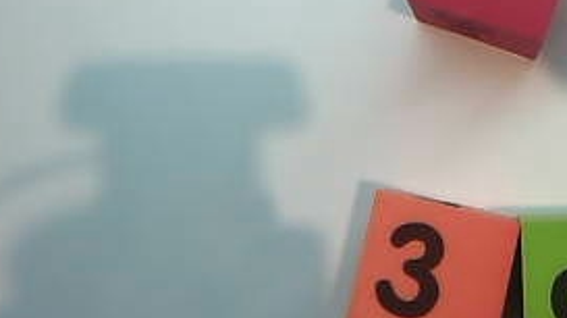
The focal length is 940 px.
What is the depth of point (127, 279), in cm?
37.2
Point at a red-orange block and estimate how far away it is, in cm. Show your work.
Position in the image: (435, 262)
Endpoints: (359, 263), (504, 297)
Apparent size = √((504 − 359)² + (297 − 263)²) = 149 px
Physical size ≈ 5.0 cm
Depth = focal length × physical size ÷ apparent size = 940 × 5.0 ÷ 149 = 31.5 cm
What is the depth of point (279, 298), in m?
0.367
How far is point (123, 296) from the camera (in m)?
0.371
